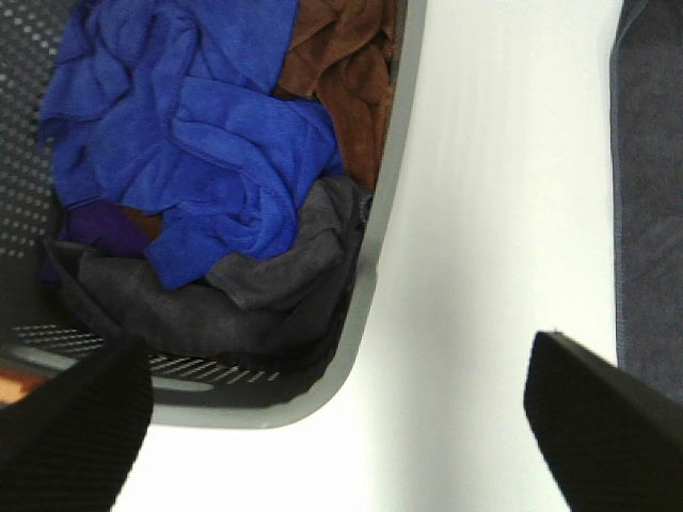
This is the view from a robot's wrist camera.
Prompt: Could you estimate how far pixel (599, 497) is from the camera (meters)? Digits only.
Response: 0.094

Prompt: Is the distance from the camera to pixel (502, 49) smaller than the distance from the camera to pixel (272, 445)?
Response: Nope

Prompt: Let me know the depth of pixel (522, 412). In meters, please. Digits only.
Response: 0.426

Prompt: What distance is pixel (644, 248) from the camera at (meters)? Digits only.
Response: 0.465

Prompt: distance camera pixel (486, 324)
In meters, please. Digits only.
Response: 0.450

